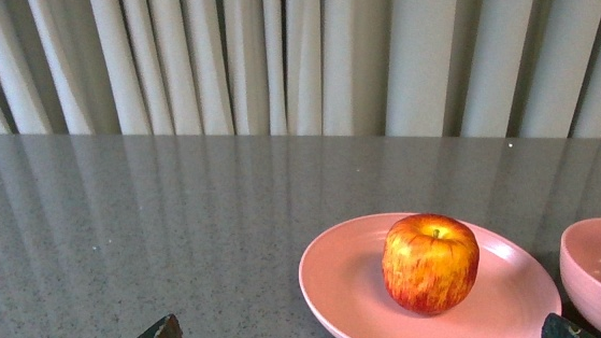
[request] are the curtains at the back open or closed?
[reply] They're drawn closed across the background.
[request] Along the viewing direction, how far away is the plate at pixel [348, 298], in centimeters?
[reply] 33.9 centimetres
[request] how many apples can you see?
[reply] There is one apple.
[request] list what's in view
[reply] A red and yellow apple, a pink plate, part of a pink bowl or cup, a dark speckled tabletop, pale curtains, and dark gripper tips at the bottom edge.
